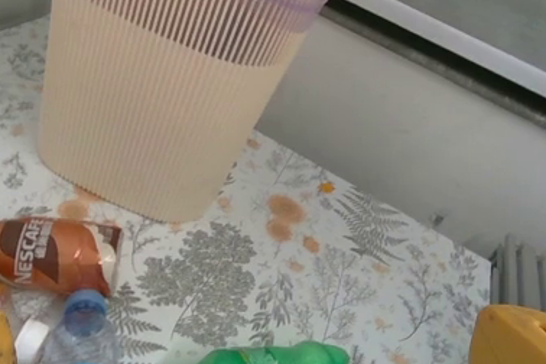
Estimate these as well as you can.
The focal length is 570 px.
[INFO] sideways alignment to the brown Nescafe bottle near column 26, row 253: left 6.2 inches
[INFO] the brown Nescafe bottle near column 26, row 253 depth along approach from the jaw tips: 10.7 inches
